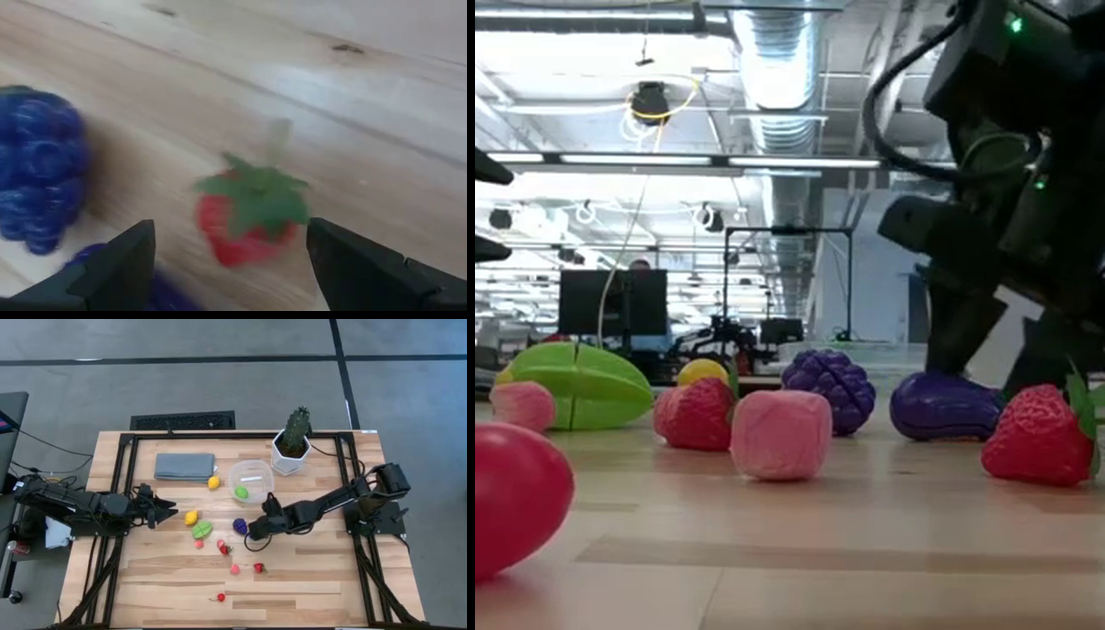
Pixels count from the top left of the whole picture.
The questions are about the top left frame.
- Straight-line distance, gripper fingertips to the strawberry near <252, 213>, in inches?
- 0.4 in
